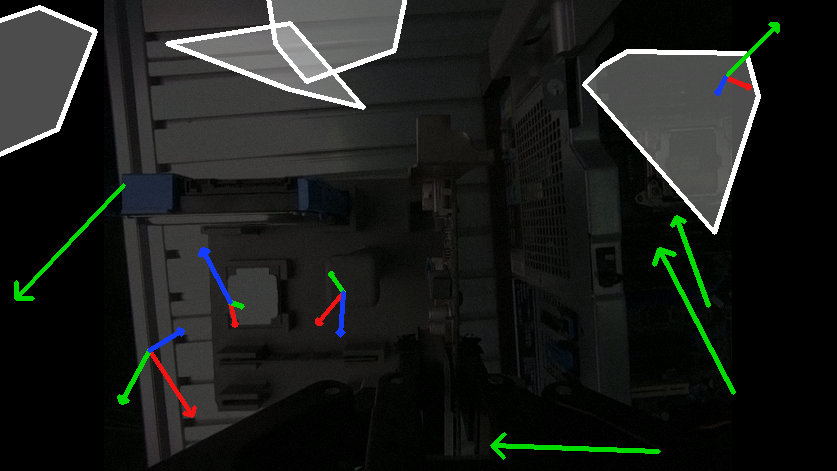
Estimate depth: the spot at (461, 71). In camera coordinates, the spot at (461, 71) has a depth of 35.1 centimeters.
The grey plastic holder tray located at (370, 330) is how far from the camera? Relative to the camera, the grey plastic holder tray located at (370, 330) sits at a depth of 35.2 centimeters.
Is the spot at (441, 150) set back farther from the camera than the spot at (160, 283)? no
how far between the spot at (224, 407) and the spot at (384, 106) The distance of the spot at (224, 407) from the spot at (384, 106) is about 29.9 centimeters.
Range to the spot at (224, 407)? The z-distance from the camera to the spot at (224, 407) is 32.8 centimeters.
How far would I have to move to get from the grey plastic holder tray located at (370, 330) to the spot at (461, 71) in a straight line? The actual distance between the grey plastic holder tray located at (370, 330) and the spot at (461, 71) is close to 25.0 centimeters.
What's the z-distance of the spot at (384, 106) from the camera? The spot at (384, 106) is at a depth of 35.2 centimeters.
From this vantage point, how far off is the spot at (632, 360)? From the lens, the spot at (632, 360) is about 34.2 centimeters away.
